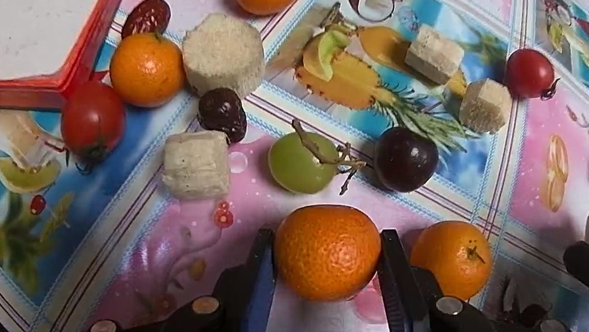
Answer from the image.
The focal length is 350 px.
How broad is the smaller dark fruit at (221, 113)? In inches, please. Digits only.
0.7
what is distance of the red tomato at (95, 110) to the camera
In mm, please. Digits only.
115
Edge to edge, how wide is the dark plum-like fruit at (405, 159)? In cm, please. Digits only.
2.7
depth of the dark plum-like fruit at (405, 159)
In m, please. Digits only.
0.140
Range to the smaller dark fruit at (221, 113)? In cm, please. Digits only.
13.0
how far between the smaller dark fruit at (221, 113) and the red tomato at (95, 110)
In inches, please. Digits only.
2.1
